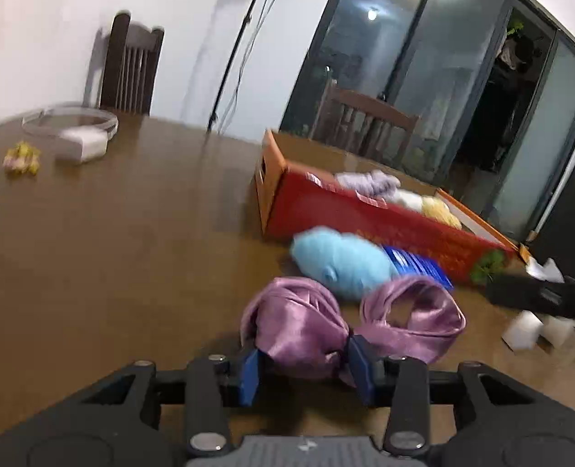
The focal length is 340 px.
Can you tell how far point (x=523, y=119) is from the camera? 2026 millimeters
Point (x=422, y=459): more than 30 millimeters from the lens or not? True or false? true
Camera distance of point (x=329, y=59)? 1912 millimeters
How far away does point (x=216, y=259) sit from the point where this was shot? 266 millimeters
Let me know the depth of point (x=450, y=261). 360 millimeters
